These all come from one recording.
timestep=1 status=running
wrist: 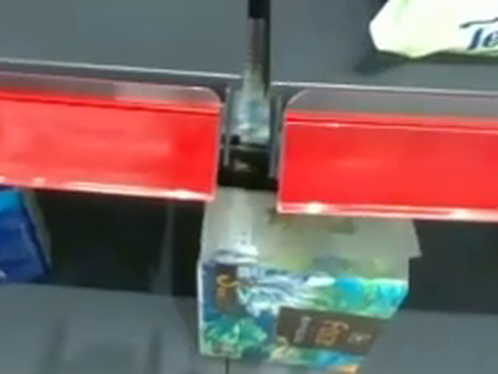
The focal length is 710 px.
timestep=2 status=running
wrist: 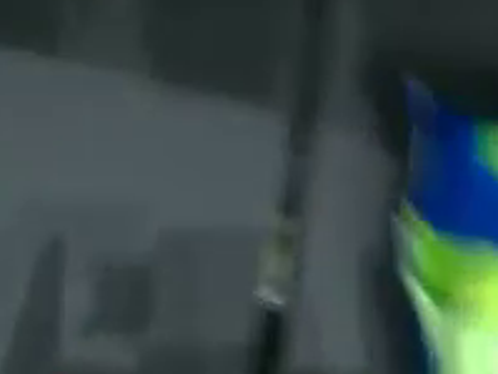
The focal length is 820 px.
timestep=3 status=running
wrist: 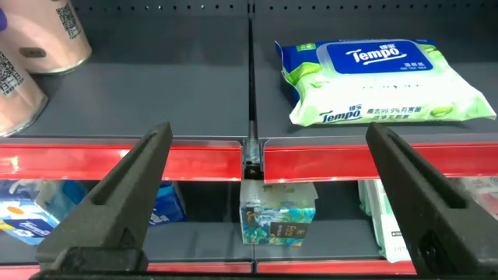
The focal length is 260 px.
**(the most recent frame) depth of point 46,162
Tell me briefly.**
Its depth is about 26.2 centimetres.

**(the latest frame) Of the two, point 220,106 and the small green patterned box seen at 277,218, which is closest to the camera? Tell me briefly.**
It's point 220,106.

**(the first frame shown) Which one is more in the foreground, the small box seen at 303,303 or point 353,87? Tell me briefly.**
Point 353,87, by the look of it.

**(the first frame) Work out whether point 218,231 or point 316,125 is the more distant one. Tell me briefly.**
That would be point 218,231.

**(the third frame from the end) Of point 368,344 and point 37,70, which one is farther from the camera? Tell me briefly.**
Point 368,344.

